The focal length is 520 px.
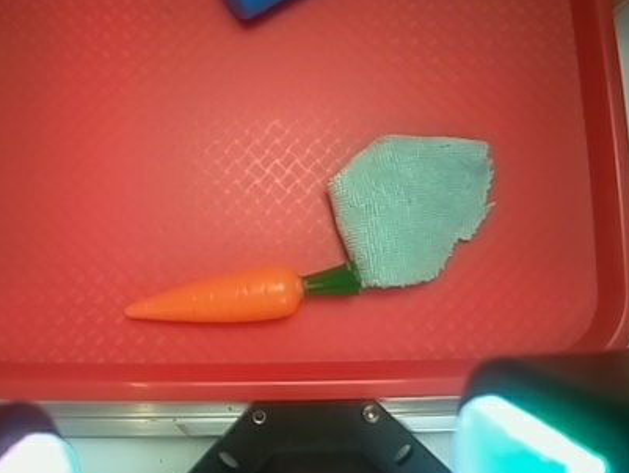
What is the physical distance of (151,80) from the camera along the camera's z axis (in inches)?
11.75

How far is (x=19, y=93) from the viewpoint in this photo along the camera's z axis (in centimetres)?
29.0

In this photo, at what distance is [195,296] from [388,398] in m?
0.115

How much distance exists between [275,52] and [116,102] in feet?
0.321

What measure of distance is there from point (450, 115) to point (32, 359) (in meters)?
0.279

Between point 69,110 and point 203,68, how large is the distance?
82 mm

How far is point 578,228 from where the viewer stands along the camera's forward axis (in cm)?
31.3

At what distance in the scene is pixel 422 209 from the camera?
0.942 ft

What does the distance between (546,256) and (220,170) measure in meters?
0.196

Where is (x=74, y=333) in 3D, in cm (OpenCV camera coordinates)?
(-13.3, 5.4, 27.6)

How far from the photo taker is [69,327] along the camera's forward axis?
10.85 inches

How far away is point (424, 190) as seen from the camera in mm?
289

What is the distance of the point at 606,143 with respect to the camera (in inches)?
12.37

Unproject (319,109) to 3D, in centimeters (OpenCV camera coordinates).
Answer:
(0.3, -7.4, 30.6)

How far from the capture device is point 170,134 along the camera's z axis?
0.969ft

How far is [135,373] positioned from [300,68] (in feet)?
0.648

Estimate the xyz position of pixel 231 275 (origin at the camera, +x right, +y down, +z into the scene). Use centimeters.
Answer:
(-4.4, 2.1, 27.1)

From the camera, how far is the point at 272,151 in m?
0.299
